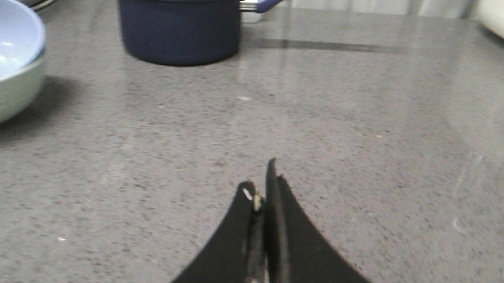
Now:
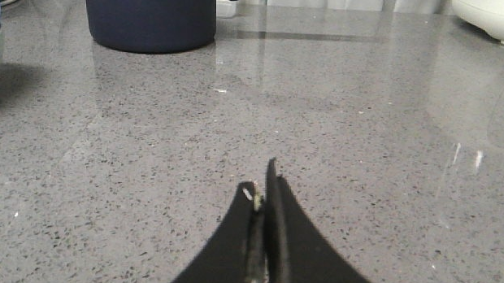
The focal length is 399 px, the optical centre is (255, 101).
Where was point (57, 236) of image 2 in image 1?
[97, 262]
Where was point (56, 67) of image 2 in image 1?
[91, 80]
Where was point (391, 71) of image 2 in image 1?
[411, 88]
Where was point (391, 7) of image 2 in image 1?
[417, 11]
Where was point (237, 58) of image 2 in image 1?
[261, 72]
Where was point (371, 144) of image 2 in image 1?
[386, 174]
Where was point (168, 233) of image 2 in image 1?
hidden
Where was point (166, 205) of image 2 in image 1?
[192, 234]
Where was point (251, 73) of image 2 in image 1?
[273, 88]
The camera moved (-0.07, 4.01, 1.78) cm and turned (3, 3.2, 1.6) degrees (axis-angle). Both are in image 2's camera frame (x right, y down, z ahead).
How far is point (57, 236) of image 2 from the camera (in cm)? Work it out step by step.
Same point in image 1: (97, 262)
Lens distortion: small
Without the rotation = (97, 262) rotated by (-3, -3.2, -1.6) degrees = (72, 296)
Parallax in y = 296 − 236 = 60 px
Pixels from centre = 296 − 101 = 195 px
Depth = (focal length × move down − pixels from centre × move ahead) ÷ parallax = (399 × 4.01 − 195 × 1.78) ÷ 60 = (1599.99 − 347.1) ÷ 60 = 1252.89 ÷ 60 = 20.9 cm
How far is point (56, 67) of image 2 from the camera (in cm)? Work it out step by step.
Same point in image 1: (91, 80)
Lens distortion: small
Without the rotation = (91, 80) rotated by (-3, -3.2, -1.6) degrees = (64, 106)
Parallax in y = 106 − 67 = 39 px
Pixels from centre = 106 − 101 = 5 px
Depth = (focal length × move down − pixels from centre × move ahead) ÷ parallax = (399 × 4.01 − 5 × 1.78) ÷ 39 = (1599.99 − 8.9) ÷ 39 = 1591.09 ÷ 39 = 40.8 cm
